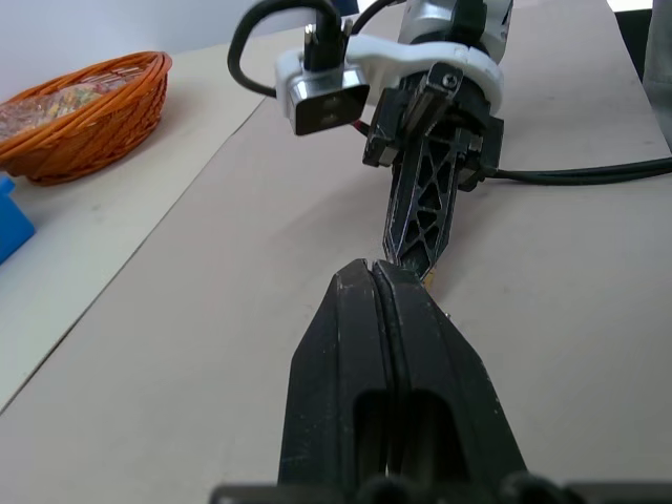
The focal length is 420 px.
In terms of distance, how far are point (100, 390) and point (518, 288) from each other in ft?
0.753

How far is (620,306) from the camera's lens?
17.6cm

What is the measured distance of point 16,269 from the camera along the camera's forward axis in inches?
13.74

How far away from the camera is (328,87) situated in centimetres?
17.9

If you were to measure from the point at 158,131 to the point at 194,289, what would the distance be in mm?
297

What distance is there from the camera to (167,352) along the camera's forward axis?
23.4cm

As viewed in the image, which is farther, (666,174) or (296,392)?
(666,174)

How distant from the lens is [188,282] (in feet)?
0.894

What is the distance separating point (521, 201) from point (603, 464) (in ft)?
0.467

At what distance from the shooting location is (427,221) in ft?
0.634

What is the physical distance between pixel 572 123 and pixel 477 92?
124mm

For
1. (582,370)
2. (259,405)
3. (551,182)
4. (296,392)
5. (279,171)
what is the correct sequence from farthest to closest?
(279,171), (551,182), (259,405), (582,370), (296,392)

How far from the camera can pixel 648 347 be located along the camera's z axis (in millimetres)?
162

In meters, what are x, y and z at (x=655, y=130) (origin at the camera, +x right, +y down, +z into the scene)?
(0.196, -0.075, 0.248)

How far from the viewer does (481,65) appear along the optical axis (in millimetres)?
191

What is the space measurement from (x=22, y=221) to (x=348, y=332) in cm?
42.6

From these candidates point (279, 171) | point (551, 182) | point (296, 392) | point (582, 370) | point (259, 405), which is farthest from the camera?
point (279, 171)

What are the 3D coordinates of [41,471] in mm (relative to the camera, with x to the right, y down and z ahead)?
(-146, 109, 201)

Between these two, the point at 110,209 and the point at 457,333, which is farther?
the point at 110,209

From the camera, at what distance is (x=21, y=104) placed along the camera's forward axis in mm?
480

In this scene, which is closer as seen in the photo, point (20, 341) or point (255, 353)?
point (255, 353)

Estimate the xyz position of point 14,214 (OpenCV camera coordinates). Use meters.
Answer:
(-0.291, -0.034, 0.367)

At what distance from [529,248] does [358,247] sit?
0.095 metres
